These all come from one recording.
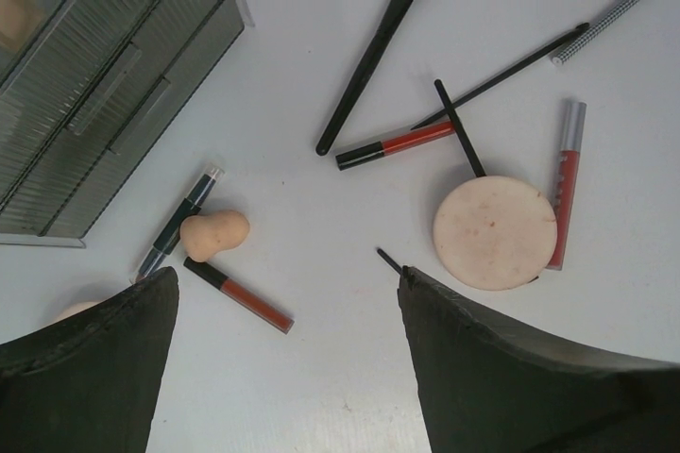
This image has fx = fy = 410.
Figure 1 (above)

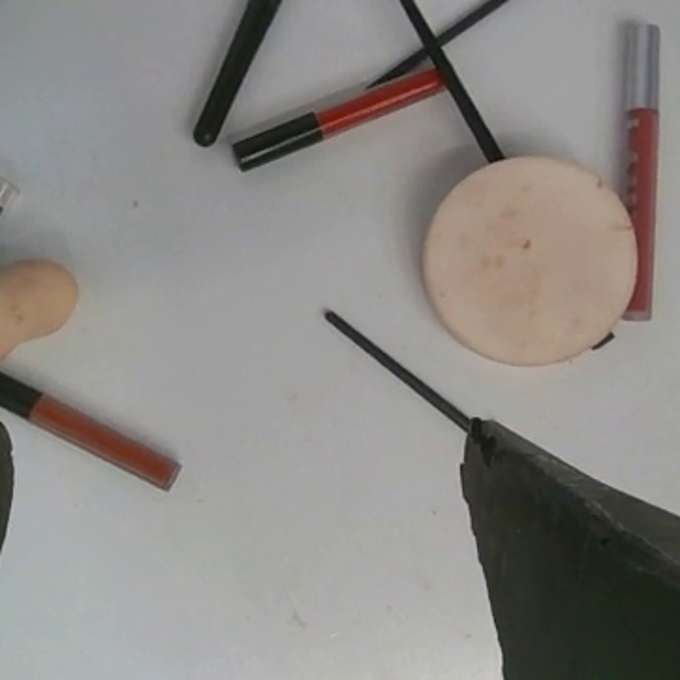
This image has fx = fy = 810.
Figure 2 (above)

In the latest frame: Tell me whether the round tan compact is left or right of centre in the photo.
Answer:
right
